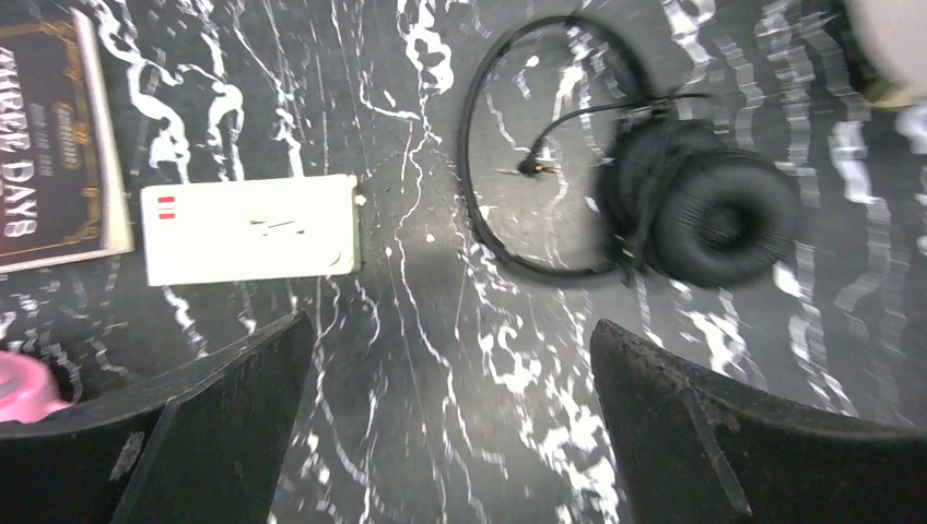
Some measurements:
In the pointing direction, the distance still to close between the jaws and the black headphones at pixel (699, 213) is 83 mm.
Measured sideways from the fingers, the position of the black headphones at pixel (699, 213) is 120 mm right.
